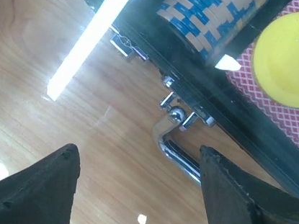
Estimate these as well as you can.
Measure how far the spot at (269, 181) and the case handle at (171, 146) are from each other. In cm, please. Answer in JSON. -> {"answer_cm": 6.1}
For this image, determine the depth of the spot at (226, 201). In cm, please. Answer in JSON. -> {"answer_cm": 10.4}
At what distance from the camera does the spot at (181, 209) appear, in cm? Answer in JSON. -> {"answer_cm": 19.2}
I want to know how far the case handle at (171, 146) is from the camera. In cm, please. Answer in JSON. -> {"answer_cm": 18.4}
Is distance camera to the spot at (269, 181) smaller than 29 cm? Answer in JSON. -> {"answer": true}
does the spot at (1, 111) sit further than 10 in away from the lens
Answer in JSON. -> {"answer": false}
